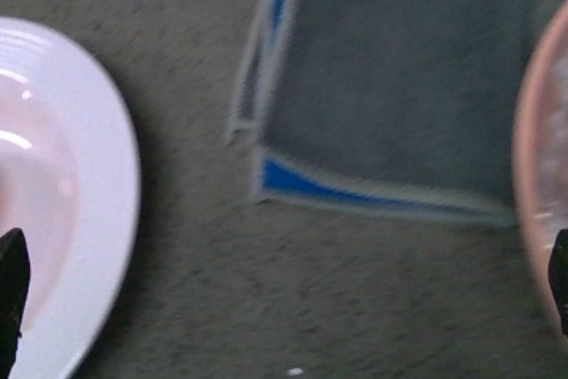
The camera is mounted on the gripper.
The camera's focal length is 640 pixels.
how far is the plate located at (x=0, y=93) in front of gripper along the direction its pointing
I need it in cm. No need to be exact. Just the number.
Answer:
22
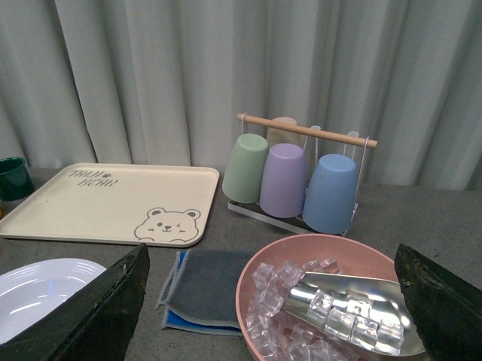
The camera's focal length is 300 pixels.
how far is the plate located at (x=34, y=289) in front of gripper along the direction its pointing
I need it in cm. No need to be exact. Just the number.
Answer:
21
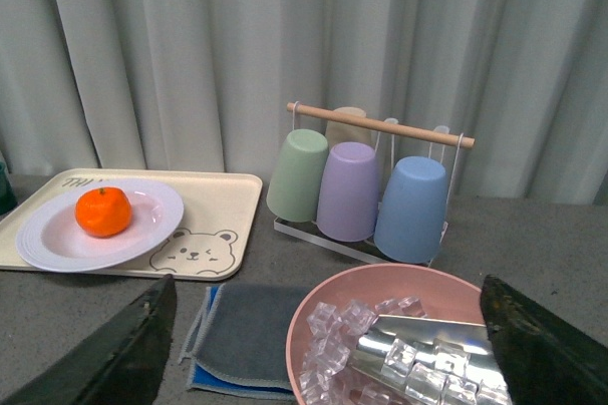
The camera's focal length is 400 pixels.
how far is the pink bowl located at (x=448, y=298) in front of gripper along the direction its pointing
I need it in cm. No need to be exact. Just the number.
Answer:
20
